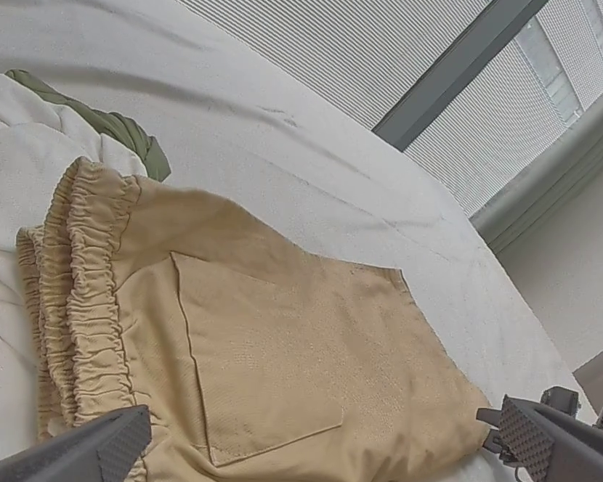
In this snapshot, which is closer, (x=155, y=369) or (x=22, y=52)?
(x=155, y=369)

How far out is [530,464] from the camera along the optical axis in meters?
0.076

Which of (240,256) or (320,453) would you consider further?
(240,256)

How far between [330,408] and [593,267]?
205.3cm

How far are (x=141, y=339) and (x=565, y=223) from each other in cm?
224.2

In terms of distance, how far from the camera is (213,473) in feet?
0.517

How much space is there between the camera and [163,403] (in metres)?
0.163

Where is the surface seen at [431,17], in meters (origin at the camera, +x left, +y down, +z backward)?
(-0.482, -0.828, -1.209)

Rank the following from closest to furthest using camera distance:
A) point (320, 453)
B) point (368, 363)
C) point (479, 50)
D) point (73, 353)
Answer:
point (73, 353) < point (320, 453) < point (368, 363) < point (479, 50)

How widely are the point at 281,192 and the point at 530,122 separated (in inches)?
61.05

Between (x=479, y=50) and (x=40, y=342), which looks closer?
(x=40, y=342)

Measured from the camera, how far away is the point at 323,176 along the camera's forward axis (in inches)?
25.29

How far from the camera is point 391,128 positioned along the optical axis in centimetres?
146.4

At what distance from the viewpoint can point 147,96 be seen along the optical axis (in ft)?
1.401

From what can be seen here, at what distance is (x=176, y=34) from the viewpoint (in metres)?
0.658

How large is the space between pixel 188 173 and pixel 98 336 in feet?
0.885

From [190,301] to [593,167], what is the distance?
2199 millimetres

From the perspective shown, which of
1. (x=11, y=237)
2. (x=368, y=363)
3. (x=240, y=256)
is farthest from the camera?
(x=368, y=363)

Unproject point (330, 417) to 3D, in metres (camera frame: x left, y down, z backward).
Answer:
(-0.020, 0.123, -0.250)

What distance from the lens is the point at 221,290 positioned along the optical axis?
0.243 metres

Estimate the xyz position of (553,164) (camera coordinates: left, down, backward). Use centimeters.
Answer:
(-122.6, -36.4, -158.3)

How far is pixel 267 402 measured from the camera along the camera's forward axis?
0.678ft

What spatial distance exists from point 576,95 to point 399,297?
1674mm
